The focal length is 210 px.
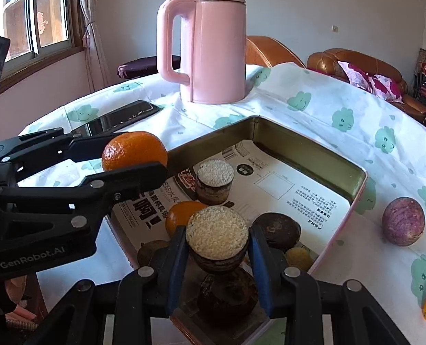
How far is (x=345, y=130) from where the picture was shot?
1.053 ft

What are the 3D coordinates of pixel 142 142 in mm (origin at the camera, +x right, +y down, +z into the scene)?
(-46, -20, 133)

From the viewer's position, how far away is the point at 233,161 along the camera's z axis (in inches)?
9.49

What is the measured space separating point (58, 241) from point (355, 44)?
3462 mm

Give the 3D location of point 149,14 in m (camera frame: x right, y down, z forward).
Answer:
(-0.651, -1.629, 1.639)

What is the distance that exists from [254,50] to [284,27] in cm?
134.2

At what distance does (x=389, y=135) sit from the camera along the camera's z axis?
0.28 m

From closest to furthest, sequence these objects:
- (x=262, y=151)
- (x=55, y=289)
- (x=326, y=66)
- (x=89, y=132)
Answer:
(x=55, y=289) → (x=262, y=151) → (x=89, y=132) → (x=326, y=66)

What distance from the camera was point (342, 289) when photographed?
0.06m

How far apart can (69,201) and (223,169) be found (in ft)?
0.44

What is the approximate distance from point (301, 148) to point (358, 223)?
0.342ft

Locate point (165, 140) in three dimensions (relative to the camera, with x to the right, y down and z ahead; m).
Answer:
(-0.065, -0.044, 0.277)

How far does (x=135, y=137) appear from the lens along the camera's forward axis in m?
0.13

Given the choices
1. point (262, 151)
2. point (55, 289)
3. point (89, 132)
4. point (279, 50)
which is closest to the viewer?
point (55, 289)

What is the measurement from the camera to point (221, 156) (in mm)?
240

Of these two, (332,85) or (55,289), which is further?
(332,85)

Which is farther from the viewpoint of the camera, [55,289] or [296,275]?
[55,289]

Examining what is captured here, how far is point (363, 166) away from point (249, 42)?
130.7 centimetres

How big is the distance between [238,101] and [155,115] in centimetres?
16.4

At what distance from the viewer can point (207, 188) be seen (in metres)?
0.18

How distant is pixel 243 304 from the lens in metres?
0.11

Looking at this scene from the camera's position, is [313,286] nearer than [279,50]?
Yes

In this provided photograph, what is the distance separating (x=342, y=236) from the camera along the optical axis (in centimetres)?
16.3
